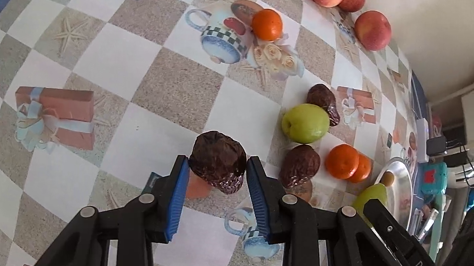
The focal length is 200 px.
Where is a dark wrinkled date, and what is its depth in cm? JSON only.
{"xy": [218, 165], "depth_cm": 10.6}
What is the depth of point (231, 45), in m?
0.202
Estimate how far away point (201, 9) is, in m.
0.202
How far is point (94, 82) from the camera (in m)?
0.152
